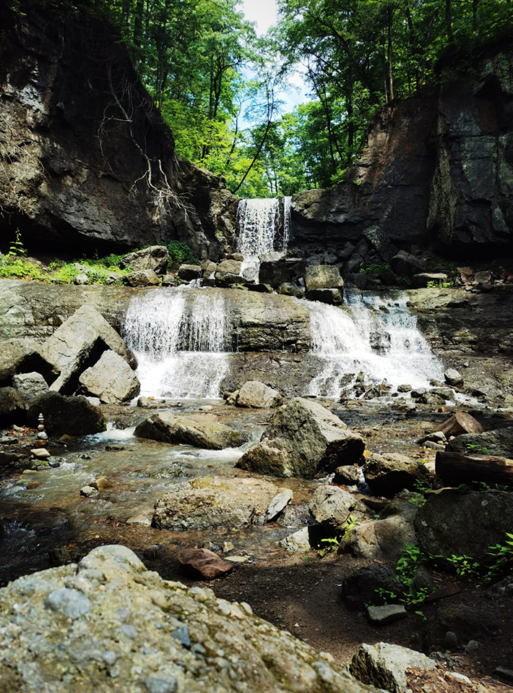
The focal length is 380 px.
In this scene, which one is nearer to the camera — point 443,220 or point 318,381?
point 318,381

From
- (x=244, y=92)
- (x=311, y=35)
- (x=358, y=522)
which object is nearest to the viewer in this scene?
(x=358, y=522)

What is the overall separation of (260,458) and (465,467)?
3.15m

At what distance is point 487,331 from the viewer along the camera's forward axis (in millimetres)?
14505

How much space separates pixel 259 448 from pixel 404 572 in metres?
3.15

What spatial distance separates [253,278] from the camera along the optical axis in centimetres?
1973

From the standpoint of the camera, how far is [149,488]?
5.20 meters

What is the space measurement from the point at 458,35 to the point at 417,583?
25210 millimetres

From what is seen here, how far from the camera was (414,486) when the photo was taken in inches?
186

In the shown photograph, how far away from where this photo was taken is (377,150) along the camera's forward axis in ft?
76.3

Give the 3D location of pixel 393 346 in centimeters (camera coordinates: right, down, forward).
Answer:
(521, -1, 1468)

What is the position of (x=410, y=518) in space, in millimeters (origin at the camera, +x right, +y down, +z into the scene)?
(1449, 1614, 3617)

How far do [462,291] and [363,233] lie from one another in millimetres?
7697

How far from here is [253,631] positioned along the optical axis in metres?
1.33

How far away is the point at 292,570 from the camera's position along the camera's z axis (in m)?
3.41

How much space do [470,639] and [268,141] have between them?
1376 inches

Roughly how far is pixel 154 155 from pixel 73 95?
487 centimetres

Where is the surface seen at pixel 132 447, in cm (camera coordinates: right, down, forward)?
(-226, 184, 701)

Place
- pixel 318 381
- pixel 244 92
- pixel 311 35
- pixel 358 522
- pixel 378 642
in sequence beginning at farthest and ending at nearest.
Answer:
pixel 244 92
pixel 311 35
pixel 318 381
pixel 358 522
pixel 378 642

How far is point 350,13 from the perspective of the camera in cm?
2385

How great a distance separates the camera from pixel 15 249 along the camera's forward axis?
678 inches

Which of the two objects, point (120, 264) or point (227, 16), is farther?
point (227, 16)

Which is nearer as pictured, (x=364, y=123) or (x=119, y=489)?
(x=119, y=489)
